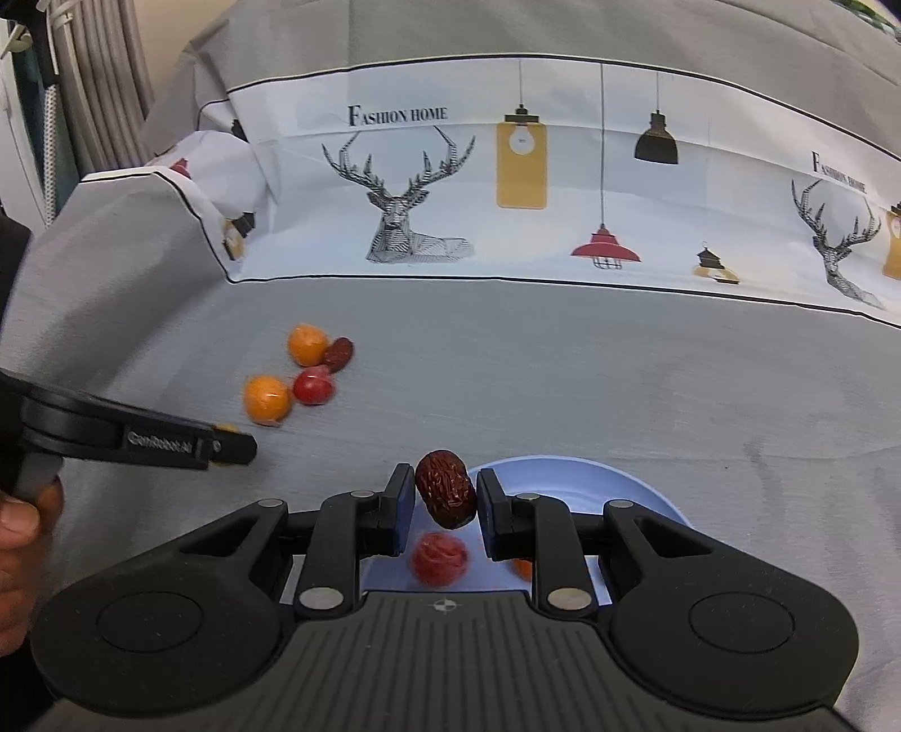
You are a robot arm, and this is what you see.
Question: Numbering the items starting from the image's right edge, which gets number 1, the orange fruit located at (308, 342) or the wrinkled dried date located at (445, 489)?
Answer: the wrinkled dried date

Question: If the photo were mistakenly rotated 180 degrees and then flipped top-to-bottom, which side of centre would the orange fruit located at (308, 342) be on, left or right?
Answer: right

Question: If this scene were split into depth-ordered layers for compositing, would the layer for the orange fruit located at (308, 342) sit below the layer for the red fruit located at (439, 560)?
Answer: yes

